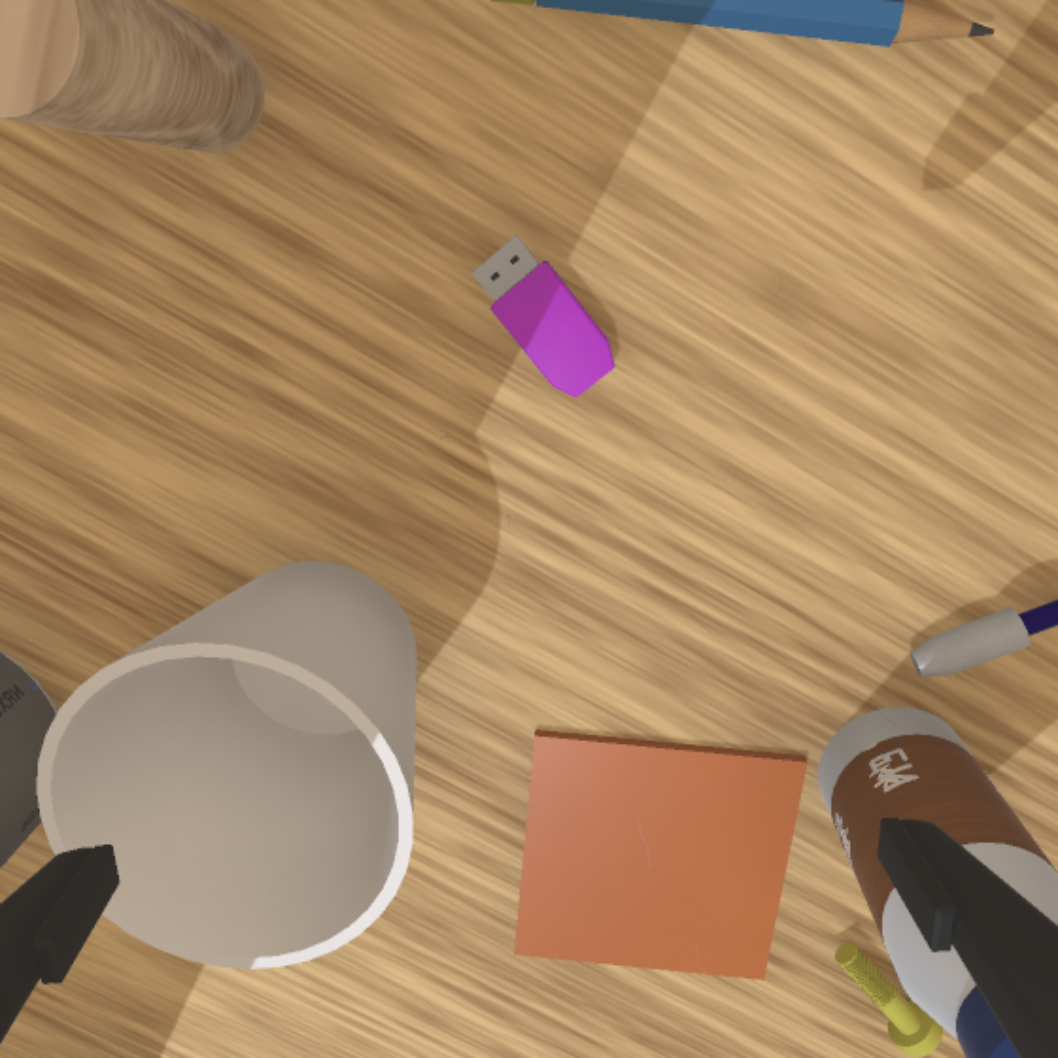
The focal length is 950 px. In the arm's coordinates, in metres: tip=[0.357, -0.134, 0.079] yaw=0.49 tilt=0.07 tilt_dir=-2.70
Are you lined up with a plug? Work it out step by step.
Plug: at (545, 318)
Spot straight below the gripper: (539, 522)
Gap right in the picture: about 0.003 m
Gap up in the picture: about 0.055 m
Picture right, in the arm's axes = (cos(yaw), sin(yaw)) = (cos(0.49), sin(0.49)) = (0.882, 0.471)
Picture up, in the arm's axes = (-sin(yaw), cos(yaw)) = (-0.471, 0.882)
Move = gap right * picture right + gap up * picture up = 0.003 * (0.882, 0.471) + 0.055 * (-0.471, 0.882) = (-0.023, 0.050) m
Target = tip + move = (0.357, -0.134) + (-0.023, 0.050) = (0.334, -0.084) m
Length of the move = sqrt((-0.023)^2 + 0.050^2) = 0.055 m
Lined up (within 0.02 m)? 0.055 >= 0.02, so no
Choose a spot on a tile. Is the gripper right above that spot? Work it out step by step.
Tile: at (656, 853)
Spot straight below the gripper: (539, 522)
Gap right in the picture: about 0.032 m
Gap up in the picture: about -0.103 m
Picture right, in the arm's axes = (cos(yaw), sin(yaw)) = (cos(0.49), sin(0.49)) = (0.882, 0.471)
Picture up, in the arm's axes = (-sin(yaw), cos(yaw)) = (-0.471, 0.882)
Move = gap right * picture right + gap up * picture up = 0.032 * (0.882, 0.471) + (-0.103) * (-0.471, 0.882) = (0.077, -0.076) m
Target = tip + move = (0.357, -0.134) + (0.077, -0.076) = (0.434, -0.210) m
Length of the move = sqrt(0.077^2 + (-0.076)^2) = 0.108 m
Lined up (within 0.02 m)? 0.108 >= 0.02, so no
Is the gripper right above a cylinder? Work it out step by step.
Cylinder: at (127, 72)
Spot straight below the gripper: (539, 522)
Gap right in the picture: about -0.065 m
Gap up in the picture: about 0.104 m
Picture right, in the arm's axes = (cos(yaw), sin(yaw)) = (cos(0.49), sin(0.49)) = (0.882, 0.471)
Picture up, in the arm's axes = (-sin(yaw), cos(yaw)) = (-0.471, 0.882)
Move = gap right * picture right + gap up * picture up = -0.065 * (0.882, 0.471) + 0.104 * (-0.471, 0.882) = (-0.106, 0.061) m
Target = tip + move = (0.357, -0.134) + (-0.106, 0.061) = (0.251, -0.073) m
Length of the move = sqrt((-0.106)^2 + 0.061^2) = 0.122 m
Lined up (within 0.02 m)? 0.122 >= 0.02, so no
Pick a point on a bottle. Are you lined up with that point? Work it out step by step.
Bottle: at (955, 796)
Spot straight below the gripper: (539, 522)
Gap right in the picture: about 0.099 m
Gap up in the picture: about -0.056 m
Picture right, in the arm's axes = (cos(yaw), sin(yaw)) = (cos(0.49), sin(0.49)) = (0.882, 0.471)
Picture up, in the arm's axes = (-sin(yaw), cos(yaw)) = (-0.471, 0.882)
Move = gap right * picture right + gap up * picture up = 0.099 * (0.882, 0.471) + (-0.056) * (-0.471, 0.882) = (0.114, -0.003) m
Target = tip + move = (0.357, -0.134) + (0.114, -0.003) = (0.471, -0.137) m
Length of the move = sqrt(0.114^2 + (-0.003)^2) = 0.114 m
Lined up (within 0.02 m)? 0.114 >= 0.02, so no
